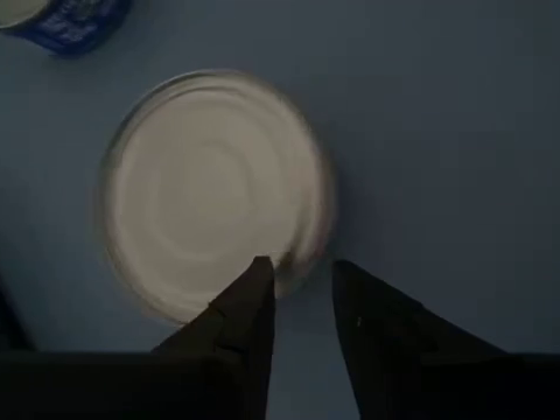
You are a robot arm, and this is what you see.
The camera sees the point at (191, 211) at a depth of 0.13 meters.
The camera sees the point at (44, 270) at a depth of 0.19 meters.
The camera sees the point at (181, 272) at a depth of 0.13 meters.
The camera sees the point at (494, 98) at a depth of 0.12 meters.
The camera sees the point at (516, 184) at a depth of 0.12 meters.
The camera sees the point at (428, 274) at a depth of 0.13 meters.
